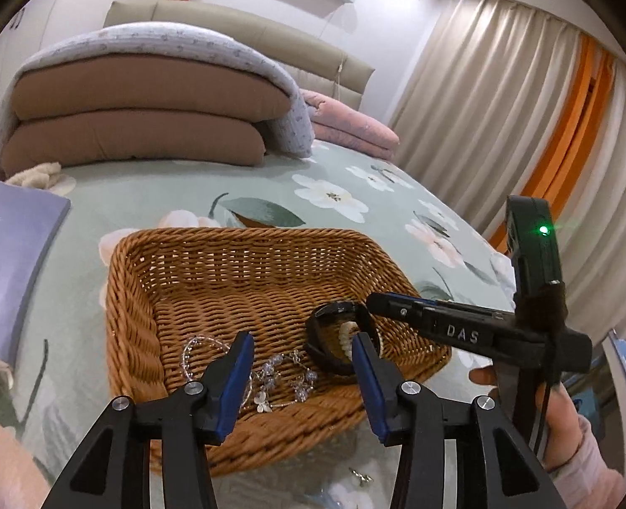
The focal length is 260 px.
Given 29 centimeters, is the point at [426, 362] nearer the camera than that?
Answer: yes
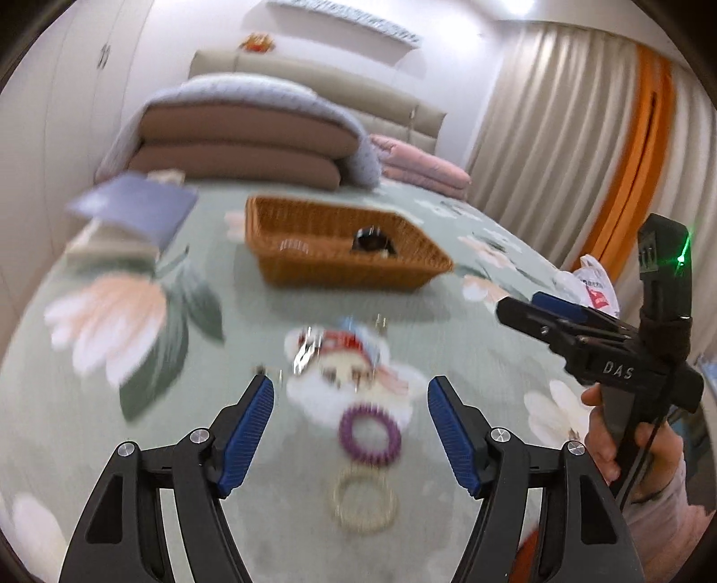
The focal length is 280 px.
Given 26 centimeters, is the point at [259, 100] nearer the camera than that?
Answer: no
